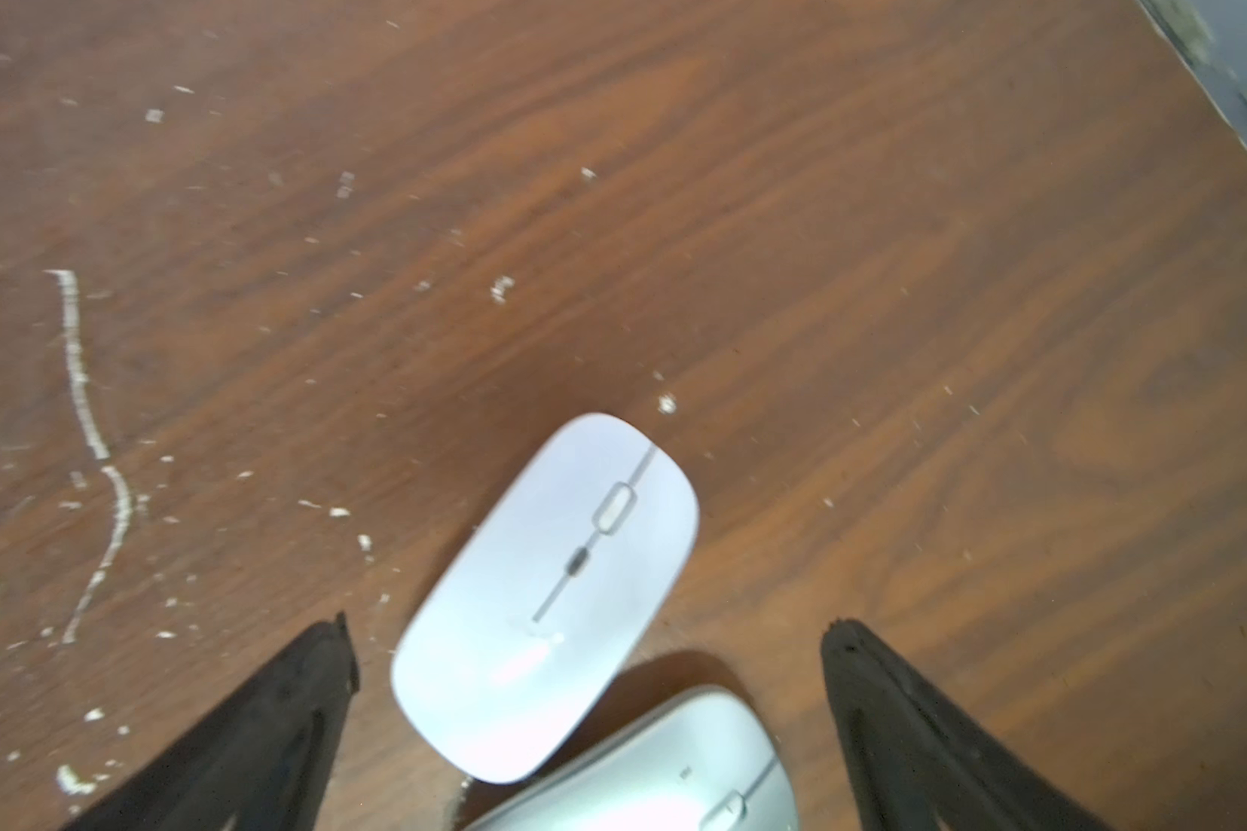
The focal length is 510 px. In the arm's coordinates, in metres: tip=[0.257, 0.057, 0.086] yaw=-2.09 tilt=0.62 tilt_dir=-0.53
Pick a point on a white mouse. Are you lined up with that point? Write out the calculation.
White mouse: pixel (541, 591)
Spot straight below the gripper: (577, 581)
Error right in the image ≈ -0.010 m
Error up in the image ≈ -0.002 m
Image right, in the arm's axes = (cos(yaw), sin(yaw)) = (cos(-2.09), sin(-2.09)) = (-0.496, -0.868)
Image up, in the arm's axes = (-sin(yaw), cos(yaw)) = (0.868, -0.496)
Move = error right * image right + error up * image up = -0.010 * (-0.496, -0.868) + (-0.002) * (0.868, -0.496) = (0.003, 0.010) m
Target = tip + move = (0.257, 0.057) + (0.003, 0.010) = (0.260, 0.067) m
Length of the move = sqrt(0.003^2 + 0.010^2) = 0.010 m
Lined up (within 0.02 m)? 0.010 < 0.02, so yes
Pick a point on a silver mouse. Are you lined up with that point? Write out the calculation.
Silver mouse: pixel (666, 764)
Spot straight below the gripper: (577, 581)
Error right in the image ≈ 0.027 m
Error up in the image ≈ -0.048 m
Image right, in the arm's axes = (cos(yaw), sin(yaw)) = (cos(-2.09), sin(-2.09)) = (-0.496, -0.868)
Image up, in the arm's axes = (-sin(yaw), cos(yaw)) = (0.868, -0.496)
Move = error right * image right + error up * image up = 0.027 * (-0.496, -0.868) + (-0.048) * (0.868, -0.496) = (-0.055, 0.000) m
Target = tip + move = (0.257, 0.057) + (-0.055, 0.000) = (0.202, 0.057) m
Length of the move = sqrt((-0.055)^2 + 0.000^2) = 0.055 m
Lined up (within 0.02 m)? 0.055 >= 0.02, so no
